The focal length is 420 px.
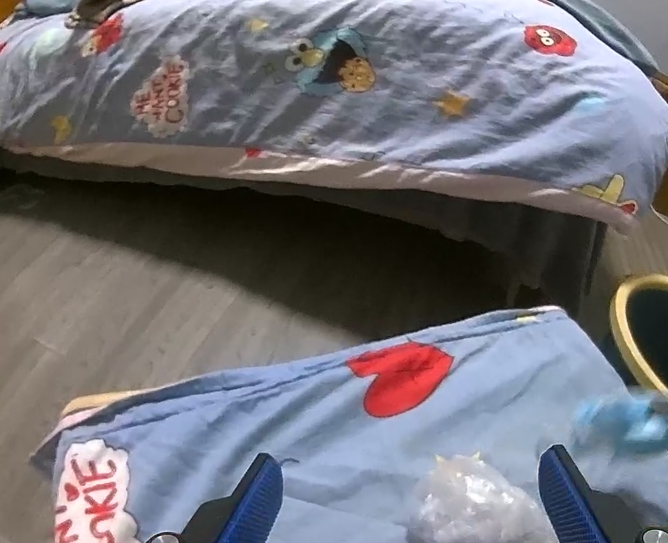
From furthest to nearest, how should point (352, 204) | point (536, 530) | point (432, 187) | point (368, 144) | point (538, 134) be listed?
point (352, 204)
point (368, 144)
point (432, 187)
point (538, 134)
point (536, 530)

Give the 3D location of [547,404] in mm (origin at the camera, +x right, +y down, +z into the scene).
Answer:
(185, 113, 323)

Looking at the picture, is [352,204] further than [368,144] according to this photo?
Yes

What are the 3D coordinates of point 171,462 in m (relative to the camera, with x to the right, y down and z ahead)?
(-0.122, 0.129, 0.266)

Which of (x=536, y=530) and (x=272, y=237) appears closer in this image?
(x=536, y=530)

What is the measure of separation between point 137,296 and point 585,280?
2.638 ft

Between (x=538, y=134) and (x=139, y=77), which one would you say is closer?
(x=538, y=134)

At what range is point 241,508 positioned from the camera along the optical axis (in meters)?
0.081

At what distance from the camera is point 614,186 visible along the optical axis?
401mm

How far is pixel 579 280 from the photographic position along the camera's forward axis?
603 millimetres

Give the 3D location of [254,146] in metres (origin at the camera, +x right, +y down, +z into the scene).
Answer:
(-0.135, -0.207, 0.674)

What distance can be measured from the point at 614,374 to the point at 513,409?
0.131 m

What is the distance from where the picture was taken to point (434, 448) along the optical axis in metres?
0.295

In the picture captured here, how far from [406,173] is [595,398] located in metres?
0.370

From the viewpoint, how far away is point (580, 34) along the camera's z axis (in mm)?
491

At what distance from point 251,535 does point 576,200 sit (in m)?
0.481

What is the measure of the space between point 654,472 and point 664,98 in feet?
5.047

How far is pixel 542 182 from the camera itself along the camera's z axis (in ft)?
1.488

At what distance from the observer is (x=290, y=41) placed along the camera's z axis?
61.0 cm

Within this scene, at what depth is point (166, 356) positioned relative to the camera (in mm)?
650

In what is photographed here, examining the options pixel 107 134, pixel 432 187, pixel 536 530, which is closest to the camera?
pixel 536 530

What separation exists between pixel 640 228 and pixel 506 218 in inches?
34.71

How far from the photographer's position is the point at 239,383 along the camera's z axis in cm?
32.3
